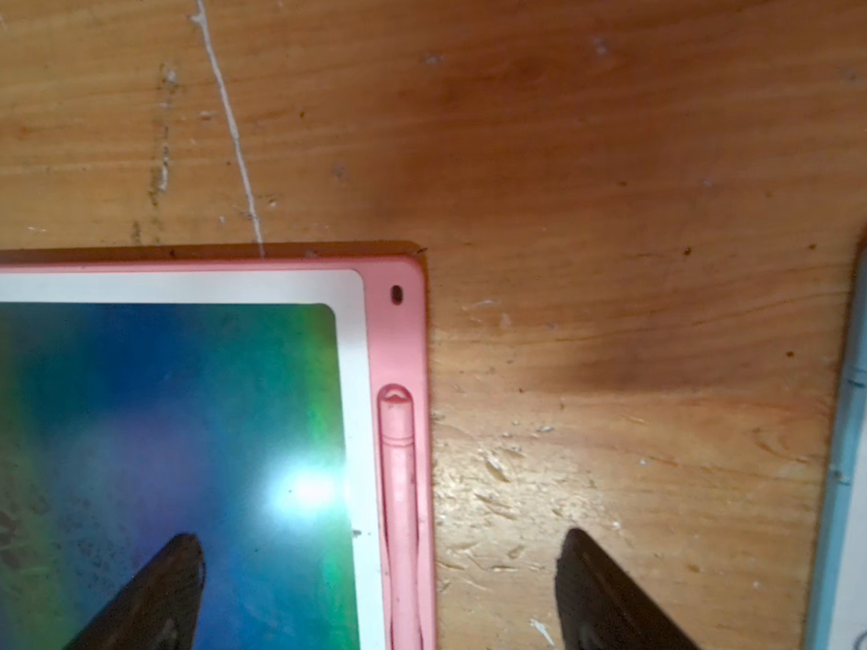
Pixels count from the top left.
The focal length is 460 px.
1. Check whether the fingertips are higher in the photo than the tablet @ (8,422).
Nope
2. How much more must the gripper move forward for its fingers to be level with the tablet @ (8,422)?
6.7 cm
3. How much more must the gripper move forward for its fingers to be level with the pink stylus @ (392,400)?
4.2 cm
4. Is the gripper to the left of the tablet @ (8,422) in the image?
Nope
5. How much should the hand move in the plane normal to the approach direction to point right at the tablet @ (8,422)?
Left: 13.8 cm, down: 2.5 cm
